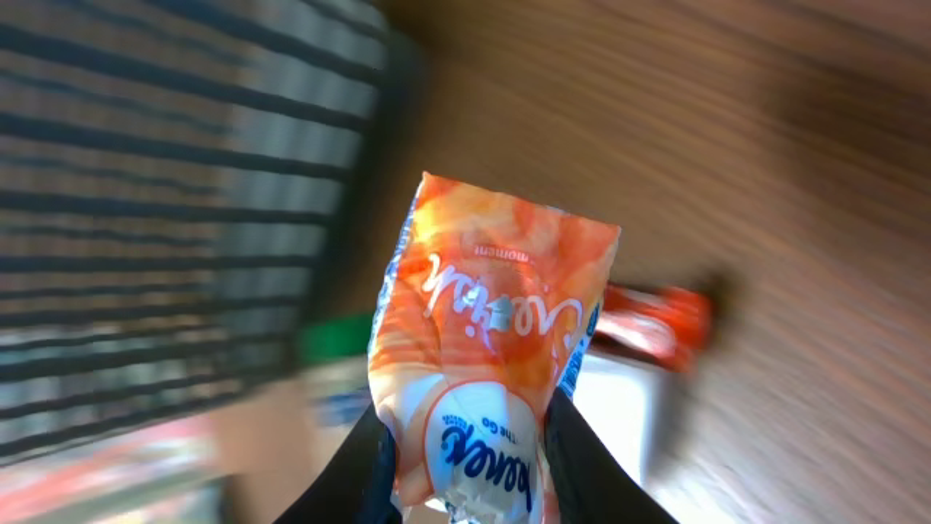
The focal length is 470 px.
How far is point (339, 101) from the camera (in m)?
0.29
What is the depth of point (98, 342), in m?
0.28
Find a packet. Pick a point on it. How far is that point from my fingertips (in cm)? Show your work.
Where the fingertips would meet: at (460, 433), depth ≈ 9.5 cm
Packet: at (489, 297), depth ≈ 9.1 cm
Forward = object depth − fingertip depth = 9.1 − 9.5 = -0.4 cm
Right of the fingertips ≈ 0.6 cm
Down from the fingertips ≈ -2.8 cm
Total distance = √(forward² + right² + down²) = √((-0.4)² + 0.6² + (-2.8)²) = 2.9 cm
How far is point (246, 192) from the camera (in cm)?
28.7
